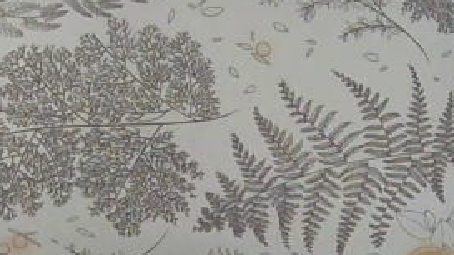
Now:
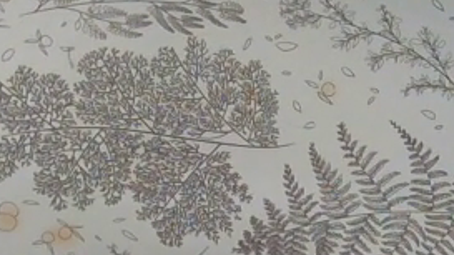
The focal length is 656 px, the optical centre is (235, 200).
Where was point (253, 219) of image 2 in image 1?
[208, 194]
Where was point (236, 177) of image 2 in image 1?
[184, 155]
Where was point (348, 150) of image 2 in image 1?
[294, 108]
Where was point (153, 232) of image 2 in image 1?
[109, 225]
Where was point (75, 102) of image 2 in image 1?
[4, 107]
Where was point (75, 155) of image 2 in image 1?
[15, 162]
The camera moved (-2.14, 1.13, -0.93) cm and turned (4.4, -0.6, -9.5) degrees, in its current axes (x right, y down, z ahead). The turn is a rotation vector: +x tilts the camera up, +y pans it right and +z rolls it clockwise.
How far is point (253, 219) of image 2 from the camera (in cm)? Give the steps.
In image 1: (208, 194)
Lens distortion: small
Without the rotation = (208, 194) rotated by (-4.4, 0.6, 9.5) degrees = (212, 240)
Parallax in x = 212 - 253 = -41 px
Pixels from centre = 212 - 235 = -23 px
Depth = (focal length * move right - pixels from centre * move ahead) / parallax = (656 * (-2.14) - (-23) * (-0.93)) / (-41) = (-1403.84 - 21.39) / (-41) = -1425.23 / (-41) = 34.8 cm
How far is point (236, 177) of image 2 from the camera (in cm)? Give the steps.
In image 1: (184, 155)
Lens distortion: small
Without the rotation = (184, 155) rotated by (-4.4, 0.6, 9.5) degrees = (195, 198)
Parallax in x = 195 - 236 = -41 px
Pixels from centre = 195 - 235 = -40 px
Depth = (focal length * move right - pixels from centre * move ahead) / parallax = (656 * (-2.14) - (-40) * (-0.93)) / (-41) = (-1403.84 - 37.2) / (-41) = -1441.04 / (-41) = 35.1 cm
